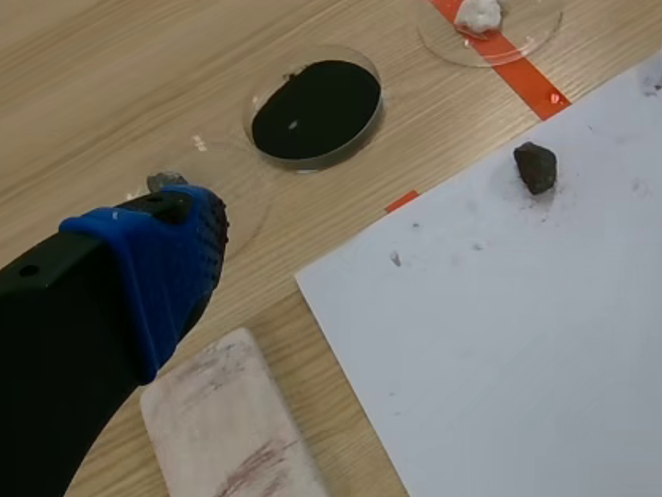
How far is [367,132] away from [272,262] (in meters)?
0.094

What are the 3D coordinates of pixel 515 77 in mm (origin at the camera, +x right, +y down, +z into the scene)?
(110, -102, 358)

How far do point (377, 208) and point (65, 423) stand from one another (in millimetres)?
272

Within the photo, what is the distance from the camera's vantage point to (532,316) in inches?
11.49

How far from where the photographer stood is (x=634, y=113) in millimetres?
323

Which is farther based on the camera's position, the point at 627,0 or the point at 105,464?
the point at 627,0

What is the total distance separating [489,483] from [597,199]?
0.491 ft

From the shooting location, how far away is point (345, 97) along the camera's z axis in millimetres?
384

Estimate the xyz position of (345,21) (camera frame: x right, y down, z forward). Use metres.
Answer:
(0.010, -0.156, 0.421)

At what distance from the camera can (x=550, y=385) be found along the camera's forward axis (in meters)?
0.276

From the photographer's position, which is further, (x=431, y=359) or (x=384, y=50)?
(x=384, y=50)

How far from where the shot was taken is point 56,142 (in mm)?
447

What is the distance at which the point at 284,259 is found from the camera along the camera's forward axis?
349mm

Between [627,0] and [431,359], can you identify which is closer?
[431,359]

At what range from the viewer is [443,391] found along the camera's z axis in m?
0.289

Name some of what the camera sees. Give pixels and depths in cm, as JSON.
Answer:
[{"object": "white paper sheet", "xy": [608, 346], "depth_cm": 27.5}]

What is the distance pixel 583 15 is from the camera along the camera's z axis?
0.364m

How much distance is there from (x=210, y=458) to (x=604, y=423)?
0.175m
